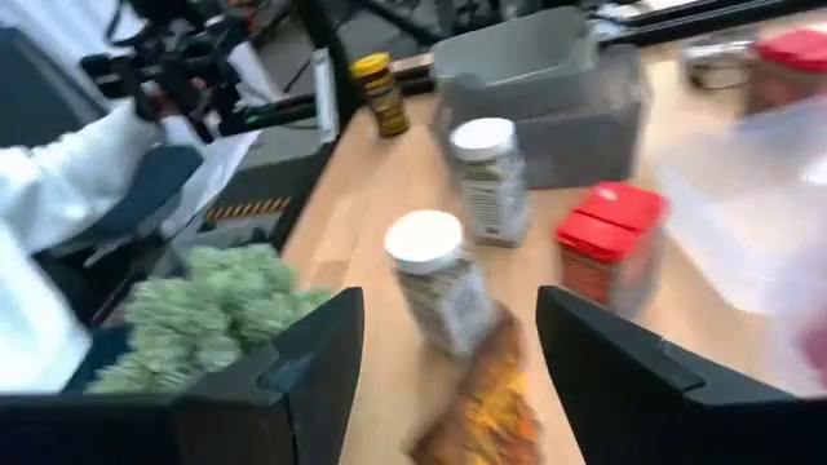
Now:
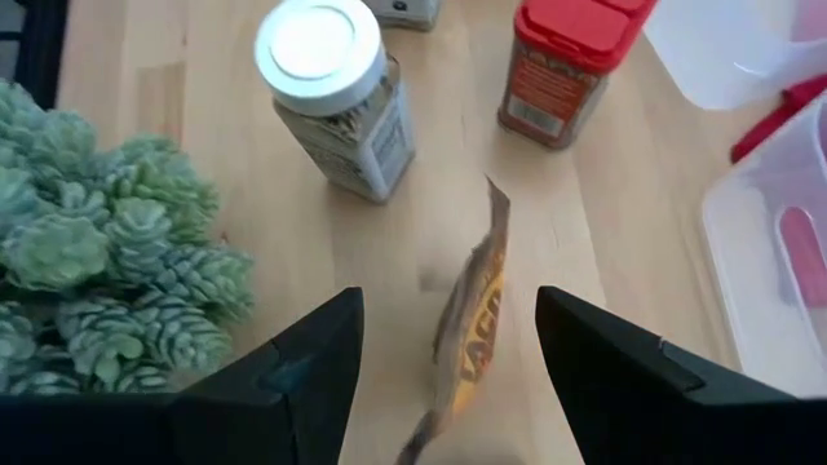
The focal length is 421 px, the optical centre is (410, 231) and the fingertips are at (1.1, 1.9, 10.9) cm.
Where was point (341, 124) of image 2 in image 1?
[430, 283]
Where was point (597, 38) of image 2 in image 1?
[608, 242]
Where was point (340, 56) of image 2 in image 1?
[434, 241]
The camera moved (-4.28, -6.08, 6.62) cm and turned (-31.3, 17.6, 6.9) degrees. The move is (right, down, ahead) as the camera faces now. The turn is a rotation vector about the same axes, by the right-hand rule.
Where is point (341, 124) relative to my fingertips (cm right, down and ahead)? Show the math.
Match in image 1: (430, 283)
Lens distortion: small
Corrected for the turn = (430, 283) rotated by (31.3, -17.6, -6.9) degrees = (282, 43)
Shift in y = 43 − 124 = -81 px
Pixels from centre = 43 − 231 = -188 px
Depth = (focal length × move down − pixels from centre × move ahead) / shift = (421 × (-6.08) − (-188) × 6.62) / (-81) = (-2559.68 − (-1244.56)) / (-81) = -1315.12 / (-81) = 16.2 cm
Right of the camera = (x − centre x) × depth / focal length = (341 − 410) × 16.2 / 421 = -2.7 cm
Down from the camera = (y − centre y) × depth / focal length = (124 − 231) × 16.2 / 421 = -4.1 cm
Offset = (right, down, depth) − fingertips = (-2.7, -4.1, 16.2) − (1.1, 1.9, 10.9) = (-3.8, -6.0, 5.3) cm
If I closed now, would that point be between the fingertips? no
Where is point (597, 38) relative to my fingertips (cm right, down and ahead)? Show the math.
Match in image 1: (608, 242)
Lens distortion: small
Corrected for the turn = (608, 242) rotated by (31.3, -17.6, -6.9) degrees = (467, -19)
Shift in x = 467 − 597 = -130 px
Pixels from centre = 467 − 410 = 57 px
Depth = (focal length × move right − pixels from centre × move ahead) / shift = (421 × (-4.28) − 57 × 6.62) / (-130) = (-1801.88 − 377.34) / (-130) = -2179.22 / (-130) = 16.8 cm
Right of the camera = (x − centre x) × depth / focal length = (597 − 410) × 16.8 / 421 = 7.5 cm
Down from the camera = (y − centre y) × depth / focal length = (38 − 231) × 16.8 / 421 = -7.7 cm
Offset = (right, down, depth) − fingertips = (7.5, -7.7, 16.8) − (1.1, 1.9, 10.9) = (6.4, -9.6, 5.9) cm
If I closed now, would that point be between the fingertips? no
